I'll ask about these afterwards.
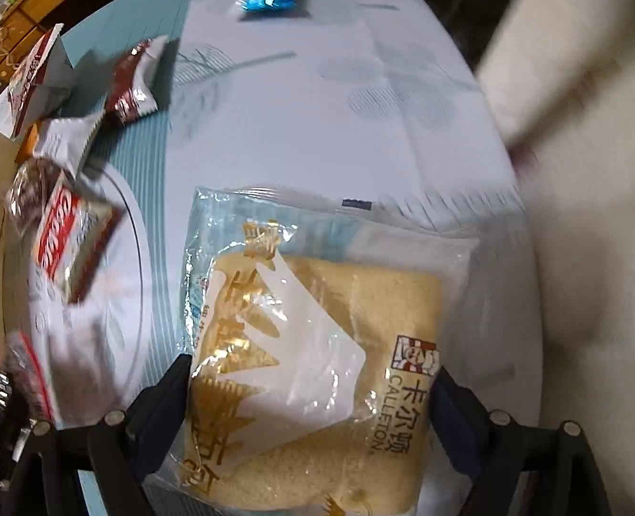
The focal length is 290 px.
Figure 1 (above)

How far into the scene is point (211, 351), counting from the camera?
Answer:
3.6 in
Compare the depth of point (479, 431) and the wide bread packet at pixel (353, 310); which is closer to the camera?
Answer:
point (479, 431)
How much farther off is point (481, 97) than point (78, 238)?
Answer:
0.8 in
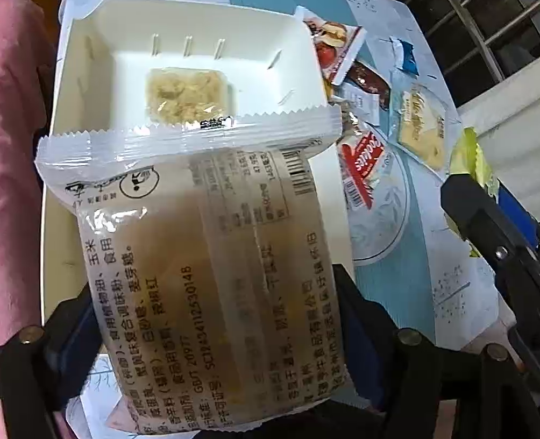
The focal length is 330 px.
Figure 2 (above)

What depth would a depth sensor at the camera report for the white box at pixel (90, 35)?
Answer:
10.5 in
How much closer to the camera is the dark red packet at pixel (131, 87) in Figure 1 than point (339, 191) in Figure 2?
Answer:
5.9 in
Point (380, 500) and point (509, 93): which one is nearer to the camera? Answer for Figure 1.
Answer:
point (380, 500)
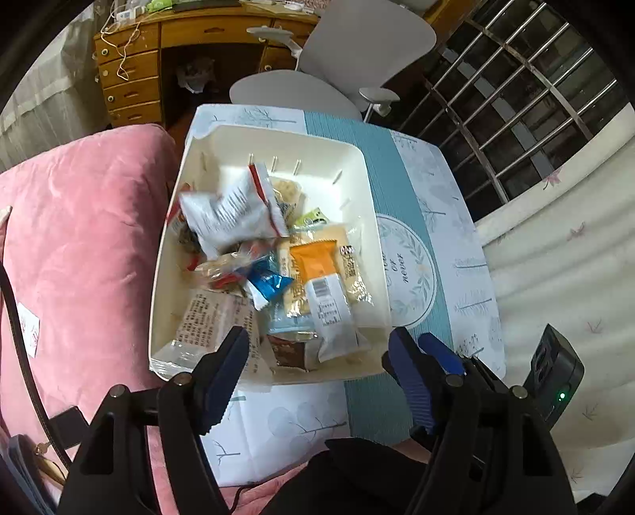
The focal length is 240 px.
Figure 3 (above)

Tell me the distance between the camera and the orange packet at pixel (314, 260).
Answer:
10.2 in
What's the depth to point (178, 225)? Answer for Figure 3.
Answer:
9.1 in
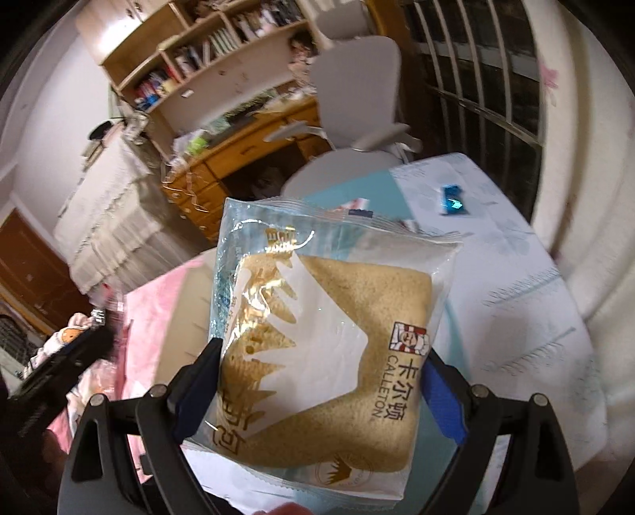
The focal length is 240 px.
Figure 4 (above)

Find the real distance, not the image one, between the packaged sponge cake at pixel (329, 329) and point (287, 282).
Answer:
1.0 in
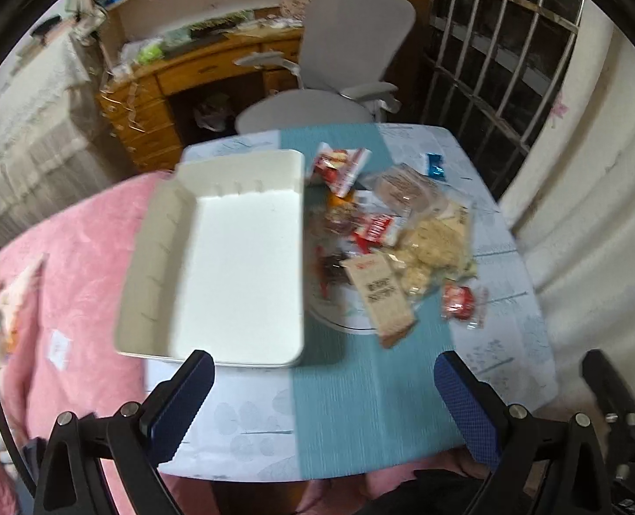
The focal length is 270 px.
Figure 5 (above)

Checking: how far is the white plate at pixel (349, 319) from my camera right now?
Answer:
14.0 in
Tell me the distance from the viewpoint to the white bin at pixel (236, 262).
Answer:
15.8 in
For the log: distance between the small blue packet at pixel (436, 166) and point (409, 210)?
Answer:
7.3 in
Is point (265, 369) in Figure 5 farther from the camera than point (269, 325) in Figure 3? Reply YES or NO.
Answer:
YES
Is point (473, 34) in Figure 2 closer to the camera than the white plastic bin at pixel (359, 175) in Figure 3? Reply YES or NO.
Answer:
NO
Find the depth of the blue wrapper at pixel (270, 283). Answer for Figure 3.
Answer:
10.3 in
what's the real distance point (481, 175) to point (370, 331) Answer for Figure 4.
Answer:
19.8 in
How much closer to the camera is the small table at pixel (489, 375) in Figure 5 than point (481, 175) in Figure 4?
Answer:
3.8 in
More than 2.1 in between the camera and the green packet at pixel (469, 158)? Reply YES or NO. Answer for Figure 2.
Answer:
YES
